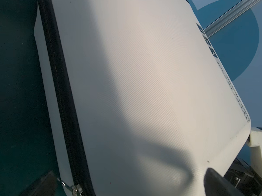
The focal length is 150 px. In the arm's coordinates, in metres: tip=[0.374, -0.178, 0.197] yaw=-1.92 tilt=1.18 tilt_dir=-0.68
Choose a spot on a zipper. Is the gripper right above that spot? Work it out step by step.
Zipper: at (60, 81)
Spot straight below the gripper: (77, 178)
Offset right in the image: about -0.043 m
Offset up in the image: about 0.084 m
Image right, in the arm's axes = (cos(yaw), sin(yaw)) = (cos(-1.92), sin(-1.92)) = (-0.342, -0.940)
Image up, in the arm's axes = (-sin(yaw), cos(yaw)) = (0.940, -0.342)
Move = offset right * image right + offset up * image up = -0.043 * (-0.342, -0.940) + 0.084 * (0.940, -0.342) = (0.094, 0.012) m
Goal = tip + move = (0.374, -0.178) + (0.094, 0.012) = (0.468, -0.166) m
Length of the move = sqrt(0.094^2 + 0.012^2) = 0.095 m
Lined up (within 0.02 m)? 0.095 >= 0.02, so no
